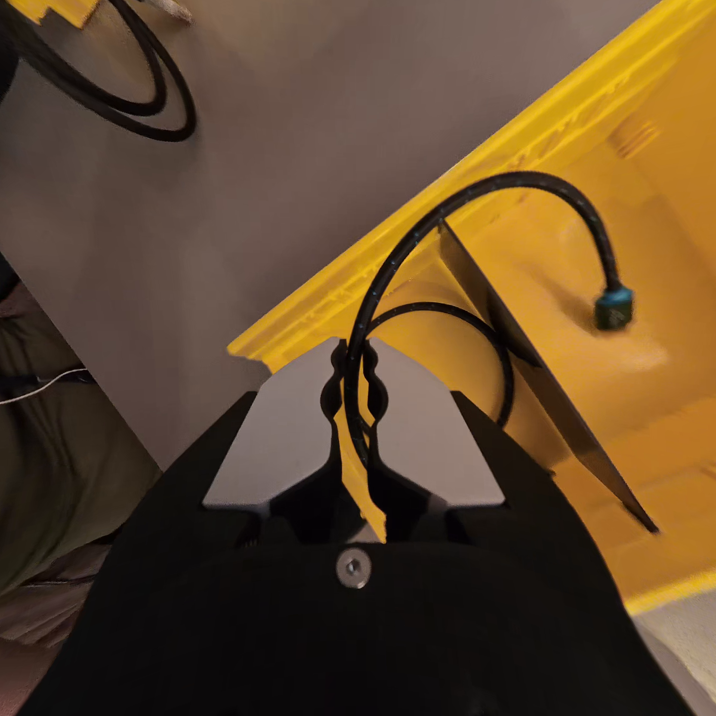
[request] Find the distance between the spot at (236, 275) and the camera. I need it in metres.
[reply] 0.277 metres
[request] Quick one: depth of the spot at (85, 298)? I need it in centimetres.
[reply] 32.0 centimetres
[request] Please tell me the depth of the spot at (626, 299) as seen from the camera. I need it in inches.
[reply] 7.2 inches
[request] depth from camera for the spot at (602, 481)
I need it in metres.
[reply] 0.193 metres
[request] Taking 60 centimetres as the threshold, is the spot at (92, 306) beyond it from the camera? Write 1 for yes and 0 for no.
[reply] 0
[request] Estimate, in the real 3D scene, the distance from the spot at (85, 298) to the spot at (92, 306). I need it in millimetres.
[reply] 12 millimetres
